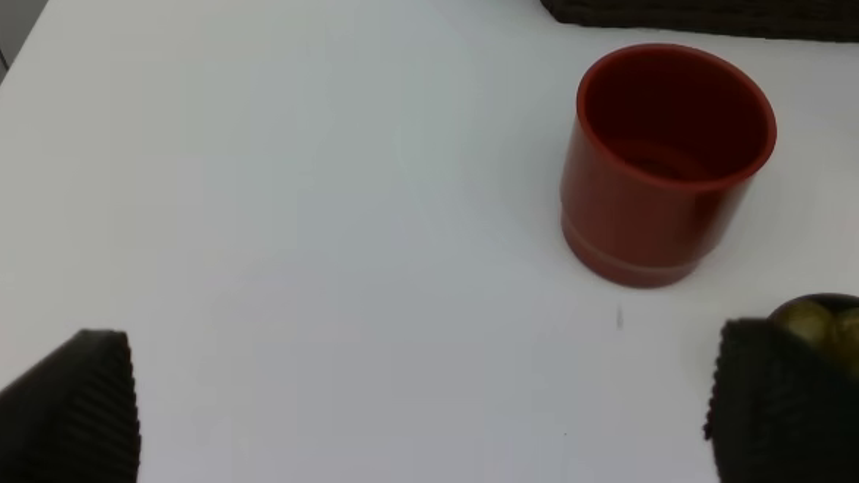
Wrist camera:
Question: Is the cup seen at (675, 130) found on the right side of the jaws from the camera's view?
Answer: Yes.

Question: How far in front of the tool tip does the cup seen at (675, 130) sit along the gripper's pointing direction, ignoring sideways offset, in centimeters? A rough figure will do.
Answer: 29 centimeters.

